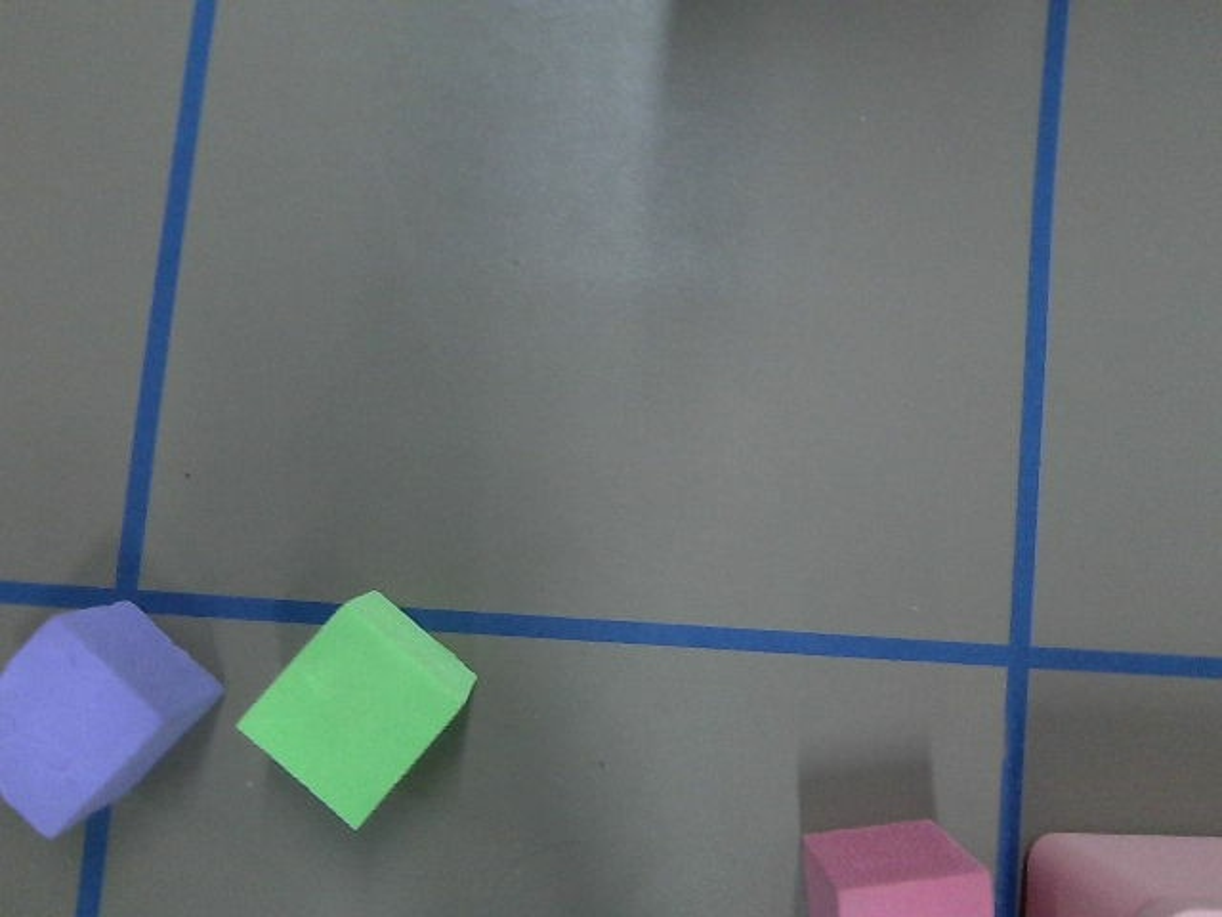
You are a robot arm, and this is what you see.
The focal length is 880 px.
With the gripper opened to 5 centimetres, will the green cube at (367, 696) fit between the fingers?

No.

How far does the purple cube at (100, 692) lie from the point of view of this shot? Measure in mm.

328 millimetres.

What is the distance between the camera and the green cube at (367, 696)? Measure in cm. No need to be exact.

33 centimetres.

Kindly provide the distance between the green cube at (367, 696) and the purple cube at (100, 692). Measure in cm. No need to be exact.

10 centimetres.

